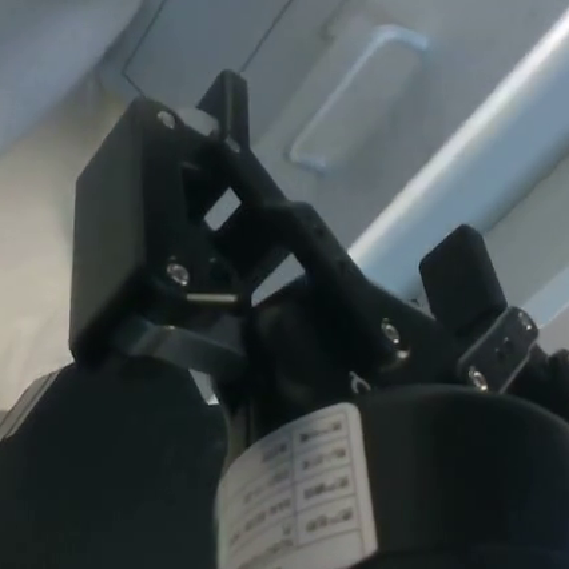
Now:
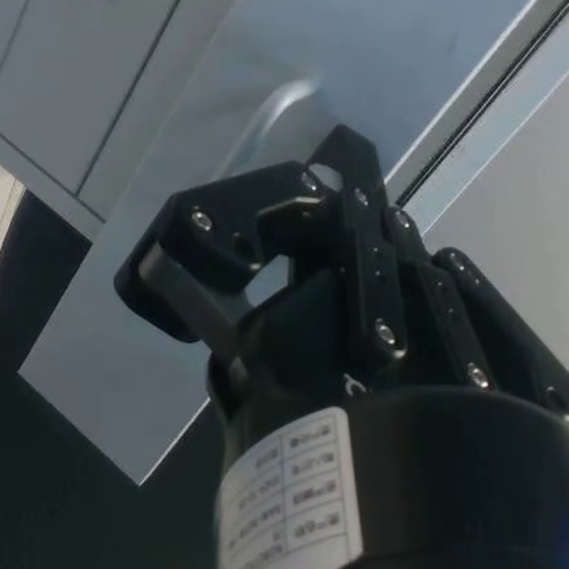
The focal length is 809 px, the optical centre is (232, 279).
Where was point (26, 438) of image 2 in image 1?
[112, 465]
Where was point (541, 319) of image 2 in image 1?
out of view
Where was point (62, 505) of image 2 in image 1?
[137, 535]
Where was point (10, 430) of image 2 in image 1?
[98, 455]
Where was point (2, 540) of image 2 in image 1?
[77, 557]
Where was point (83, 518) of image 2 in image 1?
[155, 551]
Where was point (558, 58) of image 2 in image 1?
out of view
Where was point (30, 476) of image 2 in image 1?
[111, 501]
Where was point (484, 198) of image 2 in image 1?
out of view
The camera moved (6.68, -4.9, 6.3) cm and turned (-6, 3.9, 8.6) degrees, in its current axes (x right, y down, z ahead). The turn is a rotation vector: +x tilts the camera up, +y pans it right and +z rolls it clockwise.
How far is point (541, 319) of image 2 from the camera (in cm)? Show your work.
Same point in image 1: out of view, so can't triangulate
Depth ≈ 134.1 cm
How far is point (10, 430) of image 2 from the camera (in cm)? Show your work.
Same point in image 1: (98, 455)
Lens distortion: small
Without the rotation = (98, 455) rotated by (6, -3.9, -8.6) degrees = (65, 392)
Shift in x = 65 - 10 = 55 px
Pixels from centre = 65 - 232 = -167 px
Depth = (focal length * move right - pixels from centre * move ahead) / shift = (809 * 6.68 - (-167) * 6.3) / 55 = (5404.12 - (-1052.1)) / 55 = 6456.22 / 55 = 117.4 cm
